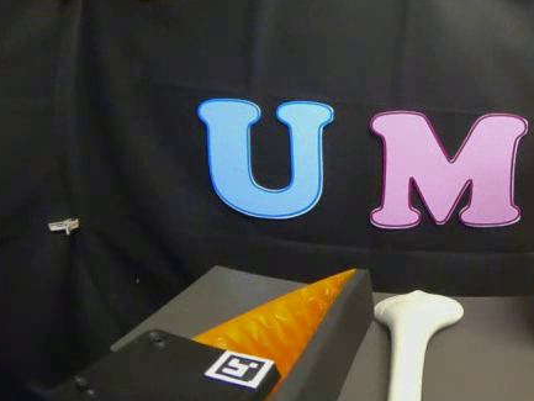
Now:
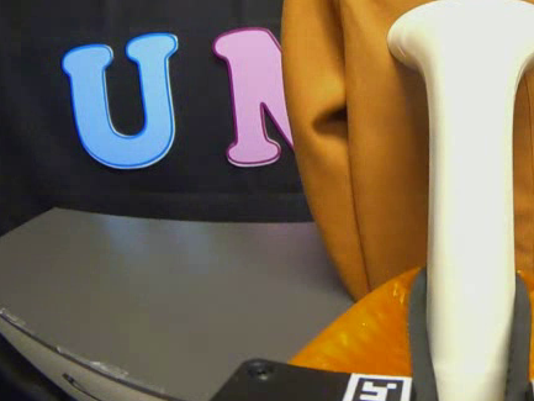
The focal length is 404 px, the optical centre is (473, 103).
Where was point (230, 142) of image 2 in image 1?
[375, 207]
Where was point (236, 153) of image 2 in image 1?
[379, 217]
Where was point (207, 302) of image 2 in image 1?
[454, 372]
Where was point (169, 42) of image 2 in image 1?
[324, 112]
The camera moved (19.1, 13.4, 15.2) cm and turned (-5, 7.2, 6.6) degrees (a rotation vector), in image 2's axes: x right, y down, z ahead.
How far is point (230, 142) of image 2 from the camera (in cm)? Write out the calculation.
In image 1: (375, 207)
Lens distortion: too large to triangulate
Estimated depth ≈ 71.5 cm
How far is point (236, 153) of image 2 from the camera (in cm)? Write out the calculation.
In image 1: (379, 217)
Lens distortion: too large to triangulate
Estimated depth ≈ 72.1 cm
